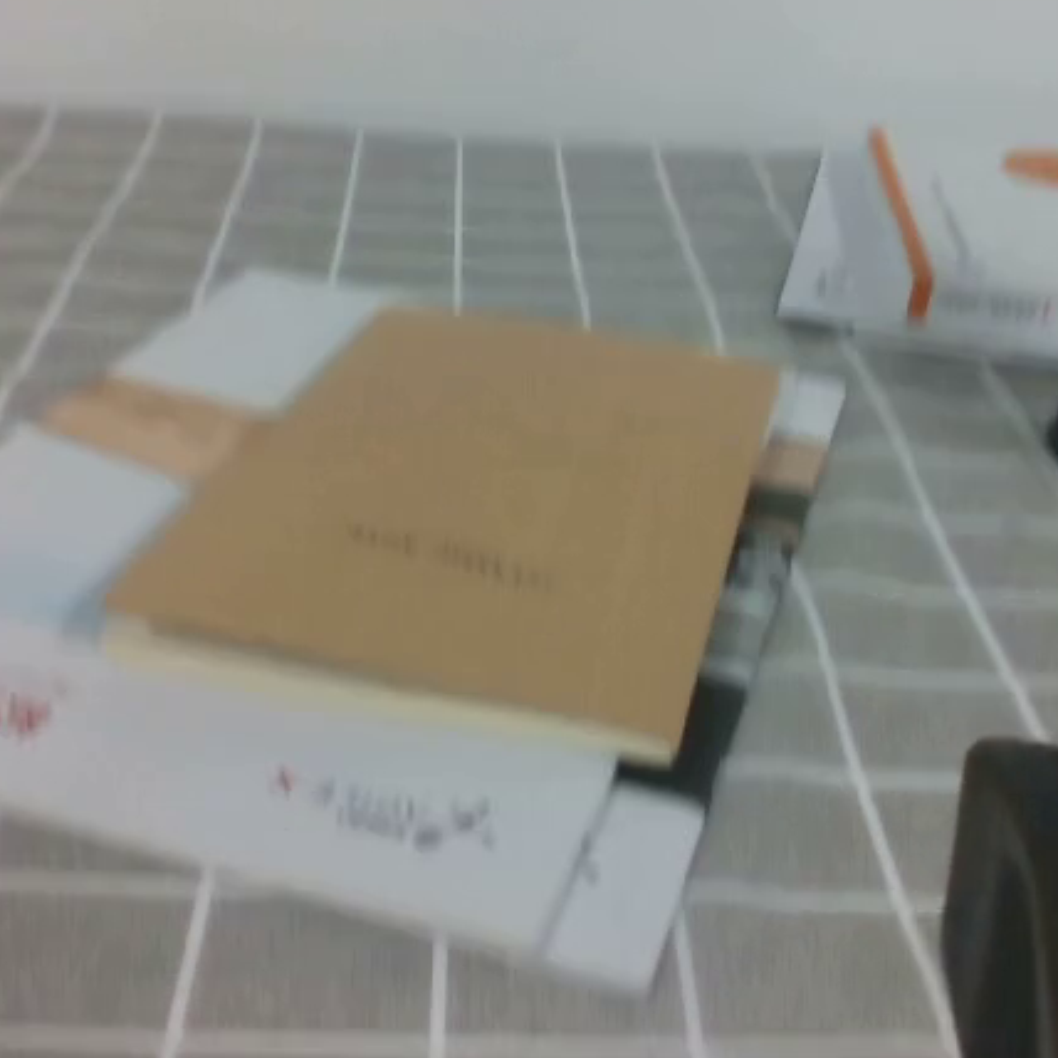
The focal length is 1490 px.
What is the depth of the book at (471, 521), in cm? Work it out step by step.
Physical span ≈ 14.6 cm
Opposite edges: (207, 478), (726, 564)
Span in the image = sqrt((726 - 207)^2 + (564 - 478)^2) = 526 px
Depth = focal length * physical span / span in the image = 1490 * 14.6 / 526 = 41.4 cm
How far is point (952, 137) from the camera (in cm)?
73.2
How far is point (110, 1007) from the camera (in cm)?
28.5
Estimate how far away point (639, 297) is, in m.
0.587
